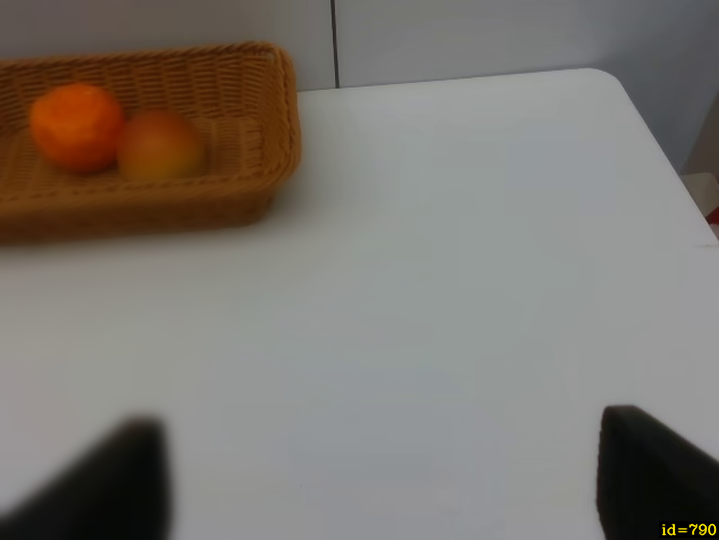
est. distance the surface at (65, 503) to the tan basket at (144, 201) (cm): 42
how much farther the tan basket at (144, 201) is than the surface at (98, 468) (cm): 39
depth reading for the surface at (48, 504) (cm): 9
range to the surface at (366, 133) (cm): 64
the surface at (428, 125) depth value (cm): 64
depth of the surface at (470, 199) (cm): 57
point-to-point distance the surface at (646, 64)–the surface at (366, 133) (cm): 31
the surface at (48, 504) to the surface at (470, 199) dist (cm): 51
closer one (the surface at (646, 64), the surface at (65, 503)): surface at (65, 503)
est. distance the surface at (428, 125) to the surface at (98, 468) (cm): 58
